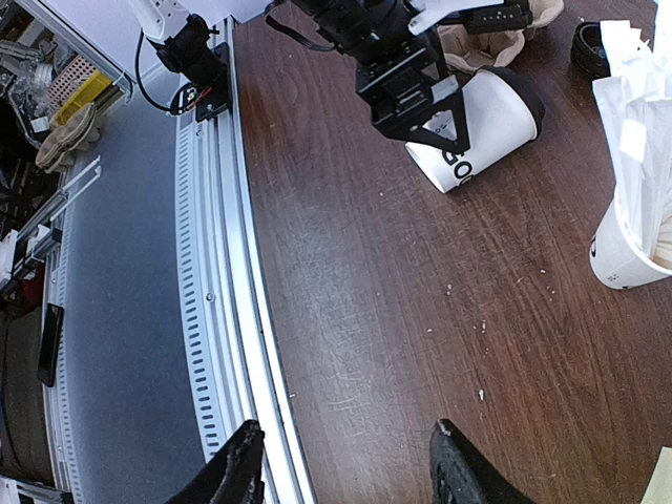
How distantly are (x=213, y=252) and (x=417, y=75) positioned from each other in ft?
1.056

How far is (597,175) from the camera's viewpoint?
295 mm

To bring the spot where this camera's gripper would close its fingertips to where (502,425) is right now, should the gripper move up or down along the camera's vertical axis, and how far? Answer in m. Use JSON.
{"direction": "down", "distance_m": 0.099}

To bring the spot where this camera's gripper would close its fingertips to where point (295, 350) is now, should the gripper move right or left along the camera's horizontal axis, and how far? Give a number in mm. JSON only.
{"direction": "left", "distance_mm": 48}

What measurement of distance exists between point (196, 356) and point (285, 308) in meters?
0.133

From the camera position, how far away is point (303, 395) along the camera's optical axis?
1.099 ft

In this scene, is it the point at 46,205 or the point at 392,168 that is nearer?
the point at 392,168

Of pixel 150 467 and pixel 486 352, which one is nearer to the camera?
pixel 486 352

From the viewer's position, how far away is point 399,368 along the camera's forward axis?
1.027ft

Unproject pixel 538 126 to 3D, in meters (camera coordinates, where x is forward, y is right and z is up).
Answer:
(0.285, 0.184, 0.115)

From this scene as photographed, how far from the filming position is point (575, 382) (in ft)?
0.824

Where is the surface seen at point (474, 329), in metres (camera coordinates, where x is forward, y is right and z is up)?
(0.301, 0.120, -0.072)

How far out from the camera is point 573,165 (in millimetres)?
308

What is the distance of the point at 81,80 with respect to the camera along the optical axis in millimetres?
688

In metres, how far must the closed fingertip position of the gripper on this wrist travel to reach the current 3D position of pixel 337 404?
0.248

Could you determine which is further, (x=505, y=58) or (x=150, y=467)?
(x=150, y=467)

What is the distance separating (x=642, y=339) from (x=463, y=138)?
0.247 metres

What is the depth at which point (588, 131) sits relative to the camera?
31.1cm

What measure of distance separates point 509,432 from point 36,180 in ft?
3.970

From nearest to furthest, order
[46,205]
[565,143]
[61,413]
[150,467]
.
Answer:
[565,143]
[150,467]
[61,413]
[46,205]

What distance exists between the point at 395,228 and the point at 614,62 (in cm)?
26.2

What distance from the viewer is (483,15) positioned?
0.666 ft

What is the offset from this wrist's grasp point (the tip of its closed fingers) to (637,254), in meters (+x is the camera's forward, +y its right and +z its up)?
(0.083, 0.191, 0.051)

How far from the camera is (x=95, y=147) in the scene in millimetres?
670

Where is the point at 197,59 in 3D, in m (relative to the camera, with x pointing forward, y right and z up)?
(0.491, -0.232, 0.309)

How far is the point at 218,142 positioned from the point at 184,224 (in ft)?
0.439

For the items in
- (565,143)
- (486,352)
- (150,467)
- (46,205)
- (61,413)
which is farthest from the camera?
(46,205)
